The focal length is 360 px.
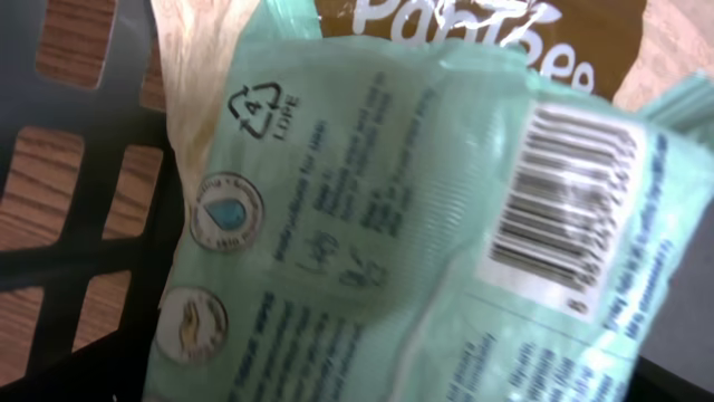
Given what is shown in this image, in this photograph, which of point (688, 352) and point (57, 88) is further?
point (688, 352)

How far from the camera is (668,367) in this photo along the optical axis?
0.10 meters

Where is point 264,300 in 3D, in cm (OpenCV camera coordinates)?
(-1.4, 1.5, 5.6)

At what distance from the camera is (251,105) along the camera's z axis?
6.0cm

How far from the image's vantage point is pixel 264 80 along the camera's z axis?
61 millimetres

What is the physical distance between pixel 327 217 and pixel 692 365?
0.12 m

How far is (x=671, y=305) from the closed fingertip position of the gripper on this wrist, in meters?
0.09

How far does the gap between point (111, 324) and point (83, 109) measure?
0.180 ft

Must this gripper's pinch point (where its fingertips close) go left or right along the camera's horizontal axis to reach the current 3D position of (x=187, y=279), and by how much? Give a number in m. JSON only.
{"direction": "left", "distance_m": 0.027}

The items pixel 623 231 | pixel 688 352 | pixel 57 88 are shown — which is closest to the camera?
pixel 623 231

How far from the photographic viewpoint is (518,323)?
52mm

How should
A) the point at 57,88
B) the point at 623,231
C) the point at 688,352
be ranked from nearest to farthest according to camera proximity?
1. the point at 623,231
2. the point at 57,88
3. the point at 688,352

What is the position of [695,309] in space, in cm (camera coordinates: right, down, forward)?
(9.3, 3.0, 9.9)

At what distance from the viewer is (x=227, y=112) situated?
0.06m

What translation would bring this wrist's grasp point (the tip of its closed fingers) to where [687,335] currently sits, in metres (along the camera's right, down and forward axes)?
(0.092, 0.003, 0.004)

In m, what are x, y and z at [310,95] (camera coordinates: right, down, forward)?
(-0.008, -0.017, 0.059)

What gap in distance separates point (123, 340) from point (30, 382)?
0.62 inches

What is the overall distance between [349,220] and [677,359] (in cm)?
10.9

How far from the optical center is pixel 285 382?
5.6 centimetres

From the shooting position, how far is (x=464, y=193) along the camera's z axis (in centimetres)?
5.4

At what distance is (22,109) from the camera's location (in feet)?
0.23

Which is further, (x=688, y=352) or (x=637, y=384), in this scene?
(x=688, y=352)

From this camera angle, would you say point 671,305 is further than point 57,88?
Yes

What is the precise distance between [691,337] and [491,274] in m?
0.09

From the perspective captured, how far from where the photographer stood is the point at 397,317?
5.6cm

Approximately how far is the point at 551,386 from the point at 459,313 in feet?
0.05
